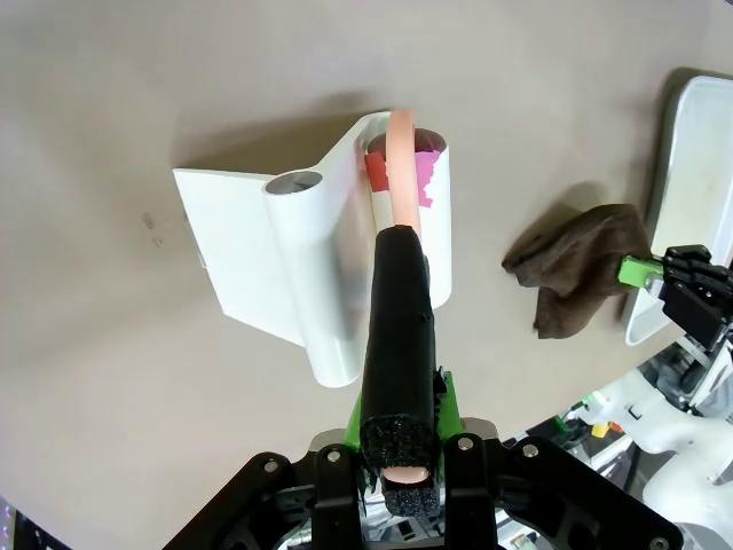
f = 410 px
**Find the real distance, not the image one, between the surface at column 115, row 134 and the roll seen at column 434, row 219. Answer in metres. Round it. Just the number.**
0.18

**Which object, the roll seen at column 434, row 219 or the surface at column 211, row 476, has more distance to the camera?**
surface at column 211, row 476

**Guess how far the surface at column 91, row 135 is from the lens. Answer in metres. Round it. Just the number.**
0.18

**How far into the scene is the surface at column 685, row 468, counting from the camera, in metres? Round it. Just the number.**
0.59

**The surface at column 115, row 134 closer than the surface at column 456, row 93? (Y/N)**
Y

